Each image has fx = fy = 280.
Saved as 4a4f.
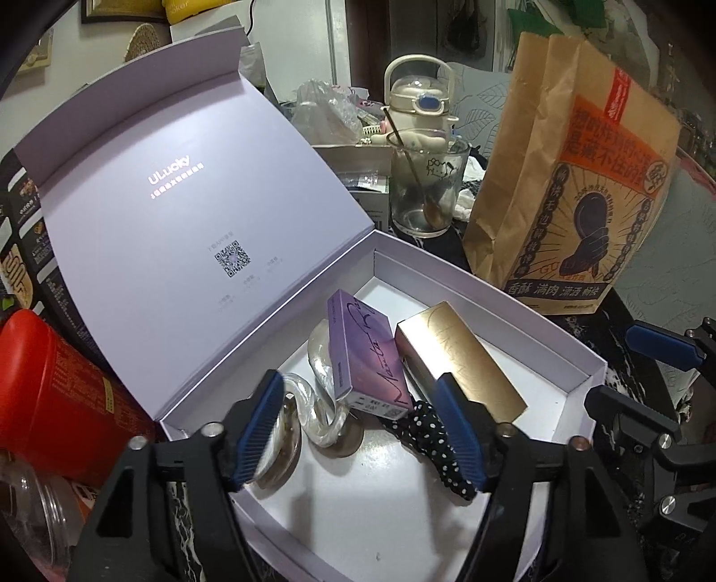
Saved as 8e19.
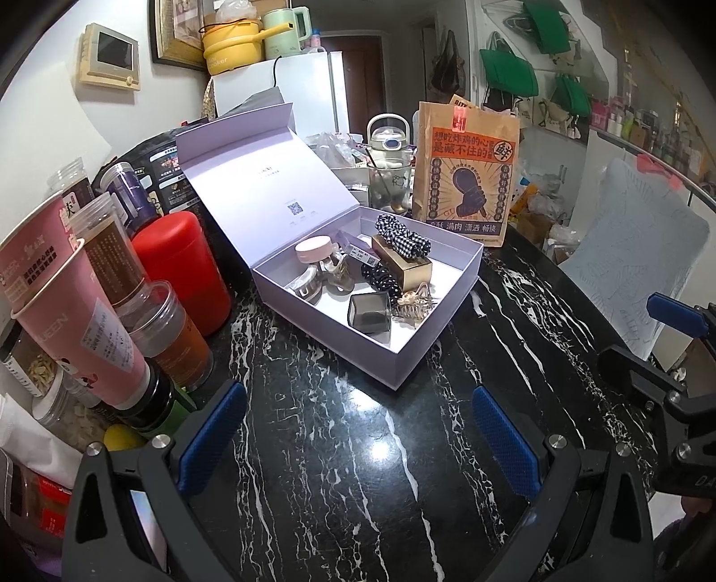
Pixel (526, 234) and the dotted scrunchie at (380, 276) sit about 180.4 cm from each other.
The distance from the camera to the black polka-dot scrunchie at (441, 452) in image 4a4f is 14.4 cm.
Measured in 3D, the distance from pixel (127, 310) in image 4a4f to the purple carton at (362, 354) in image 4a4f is 15.4 cm.
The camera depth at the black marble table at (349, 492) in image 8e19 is 19.1 cm.
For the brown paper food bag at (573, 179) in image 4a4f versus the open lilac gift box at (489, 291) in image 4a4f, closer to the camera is the brown paper food bag.
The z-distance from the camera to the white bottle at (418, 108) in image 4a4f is 26.6 cm.
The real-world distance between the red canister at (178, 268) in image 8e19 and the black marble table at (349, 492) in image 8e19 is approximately 28.7 cm.
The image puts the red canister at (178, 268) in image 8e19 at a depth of 26.1 cm.
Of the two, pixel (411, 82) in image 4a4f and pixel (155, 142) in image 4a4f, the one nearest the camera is pixel (155, 142) in image 4a4f.
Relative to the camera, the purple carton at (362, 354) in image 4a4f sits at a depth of 16.1 cm.
